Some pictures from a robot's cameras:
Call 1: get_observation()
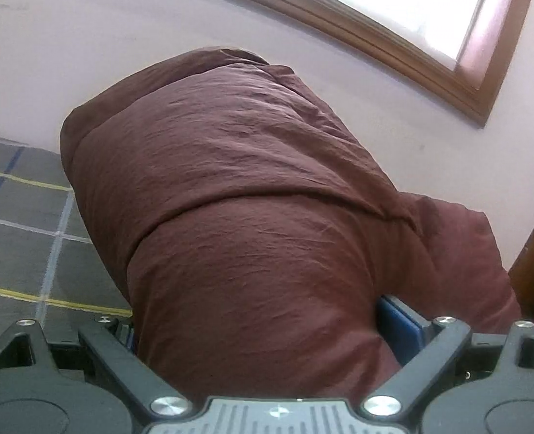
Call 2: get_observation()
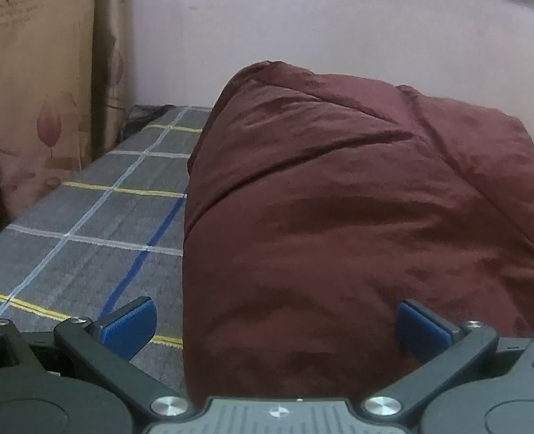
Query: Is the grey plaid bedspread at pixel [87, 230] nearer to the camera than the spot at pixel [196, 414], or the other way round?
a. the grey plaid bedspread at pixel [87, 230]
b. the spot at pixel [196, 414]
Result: b
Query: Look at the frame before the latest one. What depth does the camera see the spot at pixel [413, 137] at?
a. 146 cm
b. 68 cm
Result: b
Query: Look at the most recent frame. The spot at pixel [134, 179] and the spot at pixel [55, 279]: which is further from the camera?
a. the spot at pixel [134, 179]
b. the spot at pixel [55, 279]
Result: a
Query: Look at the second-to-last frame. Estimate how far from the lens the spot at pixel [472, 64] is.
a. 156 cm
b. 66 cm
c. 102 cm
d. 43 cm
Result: b
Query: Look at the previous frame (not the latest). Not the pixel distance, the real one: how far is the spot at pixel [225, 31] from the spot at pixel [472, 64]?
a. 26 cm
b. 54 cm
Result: b
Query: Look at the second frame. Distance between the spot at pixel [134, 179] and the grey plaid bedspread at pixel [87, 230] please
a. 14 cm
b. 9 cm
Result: a
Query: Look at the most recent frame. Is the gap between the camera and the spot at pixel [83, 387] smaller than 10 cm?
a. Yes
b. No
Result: a
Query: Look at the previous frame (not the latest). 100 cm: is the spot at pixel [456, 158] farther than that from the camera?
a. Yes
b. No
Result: b
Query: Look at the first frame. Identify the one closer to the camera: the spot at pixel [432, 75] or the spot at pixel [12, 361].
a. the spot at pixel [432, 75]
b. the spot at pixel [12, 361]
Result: b
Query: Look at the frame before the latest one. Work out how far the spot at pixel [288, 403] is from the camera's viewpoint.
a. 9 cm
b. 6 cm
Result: b
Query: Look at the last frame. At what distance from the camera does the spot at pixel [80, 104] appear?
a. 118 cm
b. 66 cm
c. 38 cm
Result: b
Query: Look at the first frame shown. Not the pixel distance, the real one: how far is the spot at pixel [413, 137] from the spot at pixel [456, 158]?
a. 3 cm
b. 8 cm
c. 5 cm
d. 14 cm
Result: d
